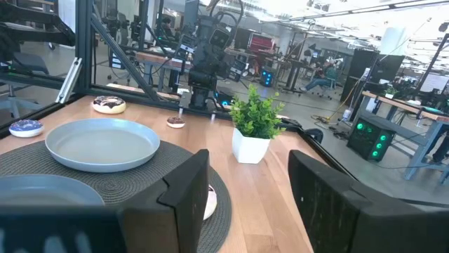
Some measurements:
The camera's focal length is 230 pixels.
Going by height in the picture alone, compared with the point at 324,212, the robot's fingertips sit higher.
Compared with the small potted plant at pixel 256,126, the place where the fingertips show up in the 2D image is lower.
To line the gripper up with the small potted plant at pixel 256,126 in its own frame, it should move 0.056m to the right and 0.111m down.
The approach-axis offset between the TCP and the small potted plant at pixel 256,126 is 0.348m.
